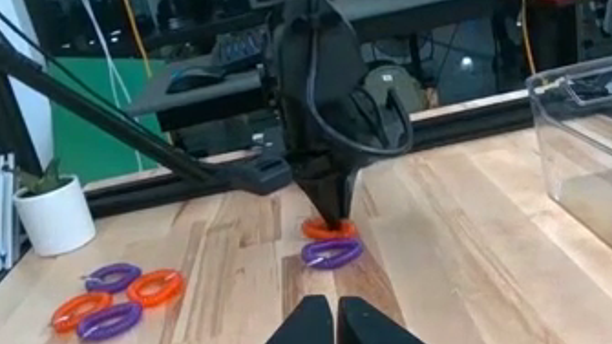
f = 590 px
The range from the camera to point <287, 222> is 622 mm.
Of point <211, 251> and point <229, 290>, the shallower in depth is point <229, 290>.
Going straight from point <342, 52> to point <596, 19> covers 2304 mm.
